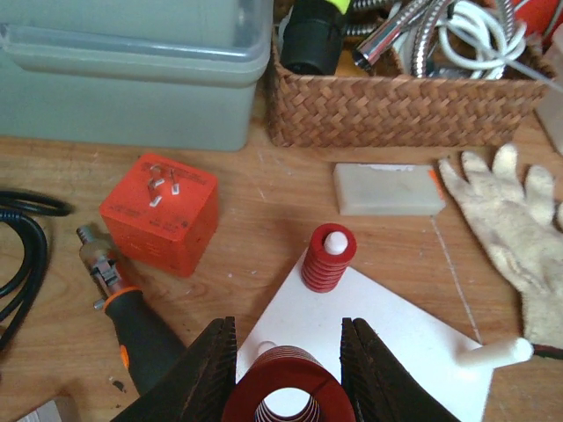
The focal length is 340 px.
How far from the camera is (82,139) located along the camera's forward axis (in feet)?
1.01

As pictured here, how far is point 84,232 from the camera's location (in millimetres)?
258

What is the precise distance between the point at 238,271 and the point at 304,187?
0.10 metres

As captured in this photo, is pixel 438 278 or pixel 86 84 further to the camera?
pixel 438 278

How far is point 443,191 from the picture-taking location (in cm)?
34.3

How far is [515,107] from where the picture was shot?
32.2cm

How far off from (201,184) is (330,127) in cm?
14.2

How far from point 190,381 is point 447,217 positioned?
1.040 ft

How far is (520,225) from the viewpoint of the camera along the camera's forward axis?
1.032 ft

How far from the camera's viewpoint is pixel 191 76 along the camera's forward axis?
0.24 metres

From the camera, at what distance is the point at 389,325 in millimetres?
249

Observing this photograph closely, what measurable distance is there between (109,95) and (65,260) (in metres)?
0.13

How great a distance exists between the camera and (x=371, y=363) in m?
0.07

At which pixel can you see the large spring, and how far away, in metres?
(303, 362), 0.078 metres

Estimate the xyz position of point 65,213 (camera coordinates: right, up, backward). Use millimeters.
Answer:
(-176, 2, -270)

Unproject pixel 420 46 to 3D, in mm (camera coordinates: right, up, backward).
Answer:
(117, 148, -297)

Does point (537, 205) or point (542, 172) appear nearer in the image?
point (537, 205)

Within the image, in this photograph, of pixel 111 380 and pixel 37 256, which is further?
pixel 37 256
